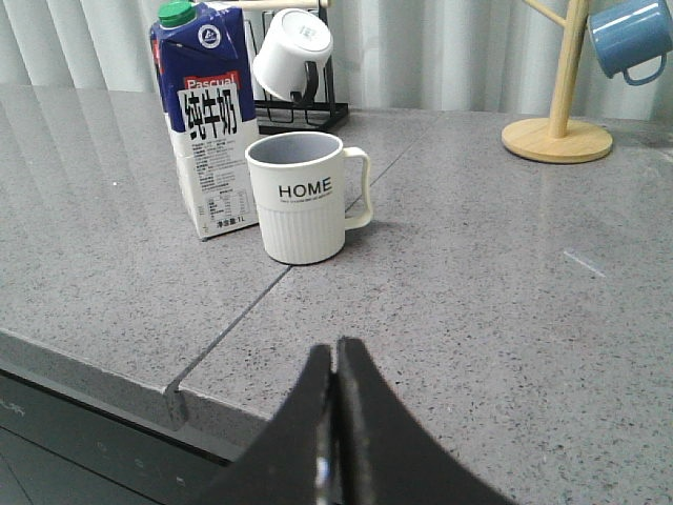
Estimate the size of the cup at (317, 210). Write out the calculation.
True size ≈ 11.5 cm
Endpoints: (302, 131), (327, 259)
Size in pixels = √((327 - 302)² + (259 - 131)²) = 130 px
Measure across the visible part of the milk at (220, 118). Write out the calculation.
True size ≈ 7.7 cm
Endpoints: (167, 126), (255, 114)
Size in pixels = √((255 - 167)² + (126 - 114)²) = 89 px
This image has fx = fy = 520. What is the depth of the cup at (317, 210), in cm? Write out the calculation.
Distance = focal length × true size / size in pixels = 520 × 11.5 / 130 = 46.0 cm
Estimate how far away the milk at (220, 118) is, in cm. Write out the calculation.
Distance = focal length × true size / size in pixels = 520 × 7.7 / 89 = 45.0 cm
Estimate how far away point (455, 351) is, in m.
0.349
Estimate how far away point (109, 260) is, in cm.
49.5
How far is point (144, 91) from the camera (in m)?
1.088
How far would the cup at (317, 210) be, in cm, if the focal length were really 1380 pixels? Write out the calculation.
Distance = focal length × true size / size in pixels = 1380 × 11.5 / 130 = 122.1 cm
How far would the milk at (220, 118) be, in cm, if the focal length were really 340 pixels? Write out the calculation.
Distance = focal length × true size / size in pixels = 340 × 7.7 / 89 = 29.4 cm
